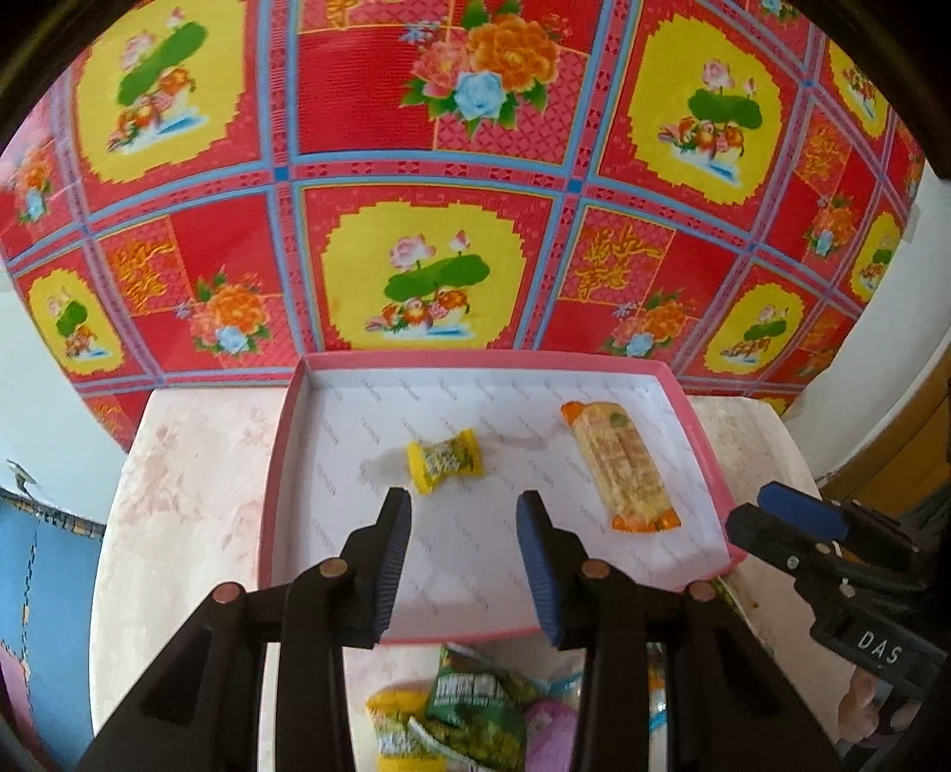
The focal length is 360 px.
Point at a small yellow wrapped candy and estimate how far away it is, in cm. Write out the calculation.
Pixel: (443, 461)
Edge pixels: (409, 470), (481, 452)
Apparent size = √((481 - 409)² + (470 - 452)²) = 74 px
Physical size ≈ 4.4 cm
Depth = focal length × physical size / apparent size = 360 × 4.4 / 74 = 21.4 cm
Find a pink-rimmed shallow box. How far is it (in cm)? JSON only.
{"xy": [271, 493], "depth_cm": 16.6}
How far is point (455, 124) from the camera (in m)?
0.129
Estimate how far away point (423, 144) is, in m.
0.136
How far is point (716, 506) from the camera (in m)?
0.201
